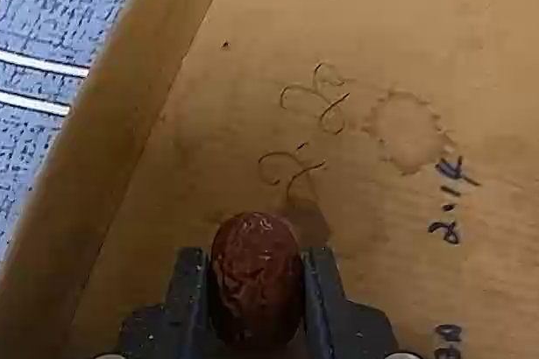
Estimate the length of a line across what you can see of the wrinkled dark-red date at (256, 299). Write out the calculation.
Actual size ~ 3.2 cm
Edges: (256, 211), (256, 351)
Apparent size = 351 - 211 = 140 px
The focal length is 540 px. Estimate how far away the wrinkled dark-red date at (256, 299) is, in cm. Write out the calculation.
Distance from the camera = focal length * actual size / apparent size = 540 * 3.2 / 140 = 12.3 cm
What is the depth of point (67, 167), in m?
0.113
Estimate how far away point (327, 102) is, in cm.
16.2
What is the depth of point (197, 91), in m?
0.162
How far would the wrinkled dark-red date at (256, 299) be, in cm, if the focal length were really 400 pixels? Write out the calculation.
Distance from the camera = focal length * actual size / apparent size = 400 * 3.2 / 140 = 9.1 cm
